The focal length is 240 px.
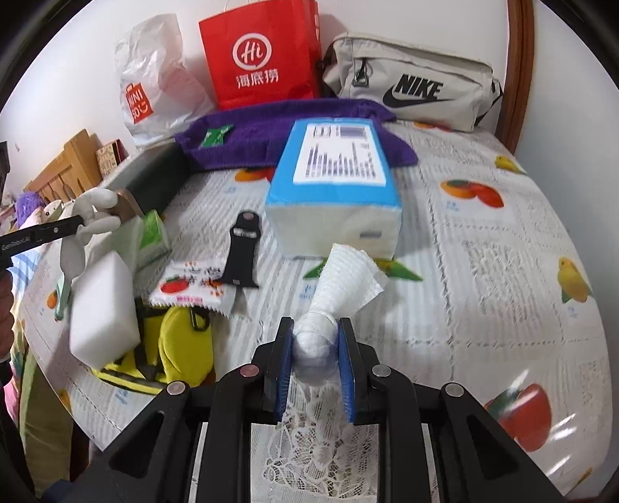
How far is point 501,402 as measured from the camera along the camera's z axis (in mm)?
94

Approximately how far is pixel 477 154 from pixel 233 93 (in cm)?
50.5

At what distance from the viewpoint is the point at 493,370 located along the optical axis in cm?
11.0

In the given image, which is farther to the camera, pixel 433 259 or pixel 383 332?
pixel 433 259

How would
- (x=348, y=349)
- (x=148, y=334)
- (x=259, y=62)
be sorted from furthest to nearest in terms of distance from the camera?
(x=259, y=62) → (x=148, y=334) → (x=348, y=349)

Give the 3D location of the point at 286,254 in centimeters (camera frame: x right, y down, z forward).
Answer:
(-1.8, 0.2, 18.7)

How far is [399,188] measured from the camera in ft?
0.800

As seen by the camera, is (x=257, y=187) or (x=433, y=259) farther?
(x=257, y=187)

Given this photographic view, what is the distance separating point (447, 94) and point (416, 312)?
16.92 inches

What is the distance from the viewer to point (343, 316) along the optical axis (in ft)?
0.394

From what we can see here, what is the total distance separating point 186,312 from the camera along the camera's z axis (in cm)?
13.8

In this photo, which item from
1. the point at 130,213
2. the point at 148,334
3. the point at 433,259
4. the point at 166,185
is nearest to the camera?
the point at 148,334

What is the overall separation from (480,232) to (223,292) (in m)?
0.233

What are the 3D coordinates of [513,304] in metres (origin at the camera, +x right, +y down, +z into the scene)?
(0.164, 0.040, 0.139)

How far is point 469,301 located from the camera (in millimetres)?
148

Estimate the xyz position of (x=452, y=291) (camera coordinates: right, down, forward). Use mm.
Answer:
(107, 29, 156)

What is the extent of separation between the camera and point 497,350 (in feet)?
0.390

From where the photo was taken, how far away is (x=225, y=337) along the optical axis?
0.151 meters

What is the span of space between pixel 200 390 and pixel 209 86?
63.5 centimetres

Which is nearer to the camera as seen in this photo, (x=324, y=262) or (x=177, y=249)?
(x=324, y=262)

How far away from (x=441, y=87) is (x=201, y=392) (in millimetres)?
525

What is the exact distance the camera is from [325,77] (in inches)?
15.99

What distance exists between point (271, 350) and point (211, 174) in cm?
28.7
